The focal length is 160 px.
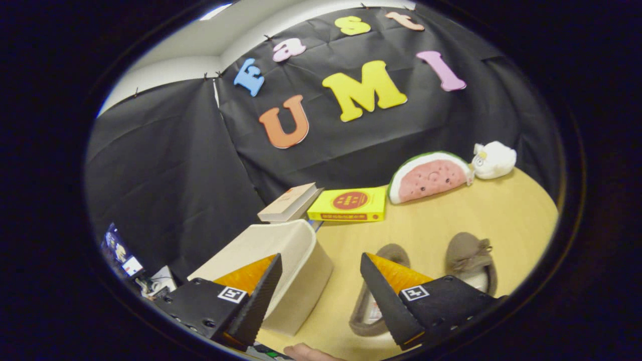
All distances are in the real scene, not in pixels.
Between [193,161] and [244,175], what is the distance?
1.319ft

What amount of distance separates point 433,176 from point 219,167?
3.866 feet

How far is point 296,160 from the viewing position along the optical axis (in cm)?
91.1

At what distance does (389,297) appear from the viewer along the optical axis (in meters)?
0.068

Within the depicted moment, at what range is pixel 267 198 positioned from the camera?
42.84 inches

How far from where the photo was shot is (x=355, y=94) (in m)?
0.672

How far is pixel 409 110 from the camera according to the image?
620 millimetres

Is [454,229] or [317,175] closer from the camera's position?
[454,229]

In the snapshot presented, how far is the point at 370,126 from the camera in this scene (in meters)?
0.717

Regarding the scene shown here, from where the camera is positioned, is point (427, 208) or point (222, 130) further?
point (222, 130)

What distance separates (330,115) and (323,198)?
49.3 cm

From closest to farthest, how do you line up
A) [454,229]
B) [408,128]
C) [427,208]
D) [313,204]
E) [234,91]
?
[454,229] → [427,208] → [313,204] → [408,128] → [234,91]

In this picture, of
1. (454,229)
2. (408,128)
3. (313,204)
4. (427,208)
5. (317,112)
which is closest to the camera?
(454,229)

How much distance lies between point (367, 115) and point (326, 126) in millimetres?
222

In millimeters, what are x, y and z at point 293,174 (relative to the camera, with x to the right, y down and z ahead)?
(-189, -62, 943)

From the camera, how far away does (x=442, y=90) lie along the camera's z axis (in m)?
0.493

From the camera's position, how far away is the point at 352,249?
0.371 meters

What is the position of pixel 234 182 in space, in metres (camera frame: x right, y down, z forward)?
(-0.627, -0.009, 0.987)

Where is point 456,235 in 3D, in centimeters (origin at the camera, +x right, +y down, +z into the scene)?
(29.8, 13.6, 25.5)

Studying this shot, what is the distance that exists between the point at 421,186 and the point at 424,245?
237 mm

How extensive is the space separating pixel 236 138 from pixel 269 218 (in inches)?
30.38

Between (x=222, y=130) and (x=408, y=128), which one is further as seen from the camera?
(x=222, y=130)

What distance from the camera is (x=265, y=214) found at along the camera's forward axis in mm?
568
